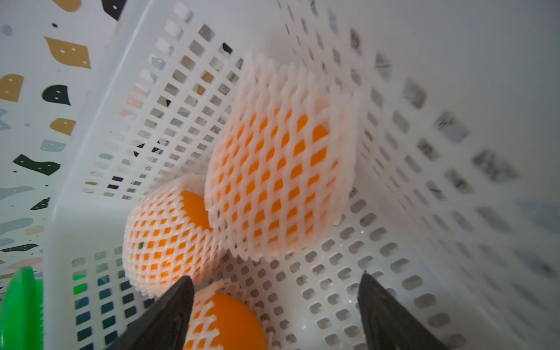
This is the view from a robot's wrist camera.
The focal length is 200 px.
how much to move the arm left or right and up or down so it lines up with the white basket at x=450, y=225 The lateral and vertical move bringing the gripper in line with the white basket at x=450, y=225 is 6.1 cm right and 4.2 cm up.
